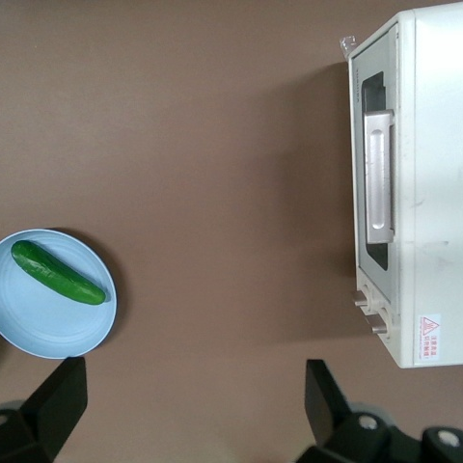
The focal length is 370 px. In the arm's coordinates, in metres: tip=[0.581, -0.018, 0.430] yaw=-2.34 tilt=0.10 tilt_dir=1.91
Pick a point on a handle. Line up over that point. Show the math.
Handle: pixel (377, 122)
Spot straight below the gripper: (234, 204)
Offset right in the picture ≈ 0.146 m
Offset up in the picture ≈ 0.108 m
Picture right, in the arm's axes = (cos(yaw), sin(yaw)) = (cos(-2.34), sin(-2.34)) = (-0.696, -0.718)
Picture up, in the arm's axes = (-sin(yaw), cos(yaw)) = (0.718, -0.696)
Move = offset right × picture right + offset up × picture up = 0.146 × (-0.696, -0.718) + 0.108 × (0.718, -0.696) = (-0.024, -0.180) m
Target = tip + move = (0.581, -0.018) + (-0.024, -0.180) = (0.557, -0.198) m
Length of the move = √((-0.024)² + (-0.180)²) = 0.182 m
Already lined up (within 0.02 m)? 0.182 ≥ 0.02, so no
